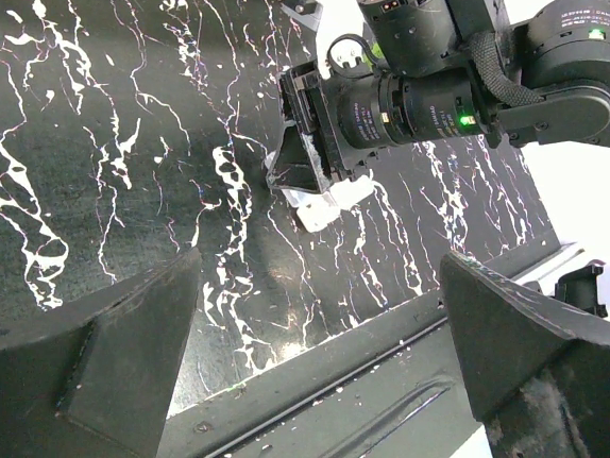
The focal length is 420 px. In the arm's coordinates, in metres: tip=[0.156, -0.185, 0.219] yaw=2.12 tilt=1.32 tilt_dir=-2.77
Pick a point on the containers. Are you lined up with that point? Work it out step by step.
Containers: pixel (325, 205)
Going straight down, the gripper lands at: (161, 321)
Gap right in the picture ~ 0.130 m
Gap up in the picture ~ 0.117 m
Picture right, in the arm's axes = (cos(yaw), sin(yaw)) = (cos(2.12), sin(2.12)) = (-0.522, 0.853)
Picture up, in the arm's axes = (-sin(yaw), cos(yaw)) = (-0.853, -0.522)
Move = gap right * picture right + gap up * picture up = 0.130 * (-0.522, 0.853) + 0.117 * (-0.853, -0.522) = (-0.168, 0.050) m
New position = tip + move = (0.156, -0.185) + (-0.168, 0.050) = (-0.012, -0.135) m
Length of the move = sqrt((-0.168)**2 + 0.050**2) = 0.175 m
Lined up (within 0.02 m)? 0.175 >= 0.02, so no
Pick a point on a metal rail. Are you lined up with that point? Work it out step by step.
Metal rail: pixel (334, 373)
Going straight down, the gripper lands at: (161, 321)
Gap right in the picture ~ 0.164 m
Gap up in the picture ~ -0.033 m
Picture right, in the arm's axes = (cos(yaw), sin(yaw)) = (cos(2.12), sin(2.12)) = (-0.522, 0.853)
Picture up, in the arm's axes = (-sin(yaw), cos(yaw)) = (-0.853, -0.522)
Move = gap right * picture right + gap up * picture up = 0.164 * (-0.522, 0.853) + (-0.033) * (-0.853, -0.522) = (-0.057, 0.157) m
New position = tip + move = (0.156, -0.185) + (-0.057, 0.157) = (0.099, -0.028) m
Length of the move = sqrt((-0.057)**2 + 0.157**2) = 0.167 m
Lined up (within 0.02 m)? 0.167 >= 0.02, so no
